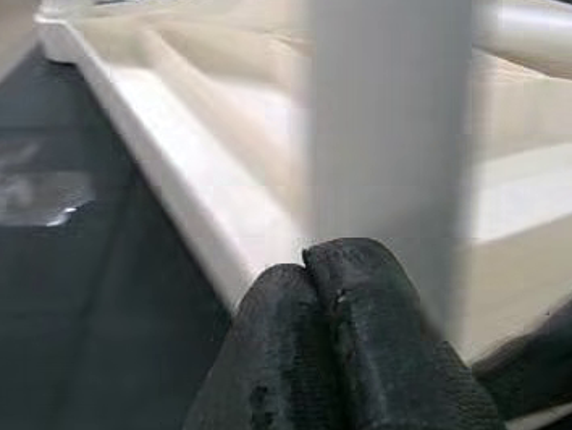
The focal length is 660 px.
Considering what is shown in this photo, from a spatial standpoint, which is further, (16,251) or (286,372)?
(16,251)

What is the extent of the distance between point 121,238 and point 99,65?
17.3 centimetres

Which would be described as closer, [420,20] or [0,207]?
[420,20]

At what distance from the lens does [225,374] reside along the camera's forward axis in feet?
0.23

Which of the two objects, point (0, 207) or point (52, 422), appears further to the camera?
point (0, 207)

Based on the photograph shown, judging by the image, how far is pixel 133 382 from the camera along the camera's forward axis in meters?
0.29

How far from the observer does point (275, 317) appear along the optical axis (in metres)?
0.07

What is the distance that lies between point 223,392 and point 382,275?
2.4 cm

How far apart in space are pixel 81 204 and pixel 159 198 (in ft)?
0.17

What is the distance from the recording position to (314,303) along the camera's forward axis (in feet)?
0.26

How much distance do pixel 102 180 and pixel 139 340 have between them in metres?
0.15

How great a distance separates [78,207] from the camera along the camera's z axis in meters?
0.41

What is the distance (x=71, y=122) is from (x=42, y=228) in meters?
0.15

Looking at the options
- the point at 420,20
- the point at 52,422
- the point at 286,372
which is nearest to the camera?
the point at 286,372

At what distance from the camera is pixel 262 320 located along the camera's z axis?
0.245 ft

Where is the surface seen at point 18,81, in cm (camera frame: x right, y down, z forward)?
(-25.0, -12.5, 60.8)

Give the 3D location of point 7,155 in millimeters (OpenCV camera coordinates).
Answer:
(-203, -43, 473)

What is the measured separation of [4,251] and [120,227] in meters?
0.07

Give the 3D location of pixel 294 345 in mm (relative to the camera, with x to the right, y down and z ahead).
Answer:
(1, 14, 69)

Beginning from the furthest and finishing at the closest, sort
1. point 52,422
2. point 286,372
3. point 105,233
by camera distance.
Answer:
point 105,233 > point 52,422 > point 286,372

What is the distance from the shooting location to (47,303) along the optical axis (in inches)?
13.36

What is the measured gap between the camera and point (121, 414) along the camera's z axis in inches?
10.99

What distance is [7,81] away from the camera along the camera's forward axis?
61.1 cm
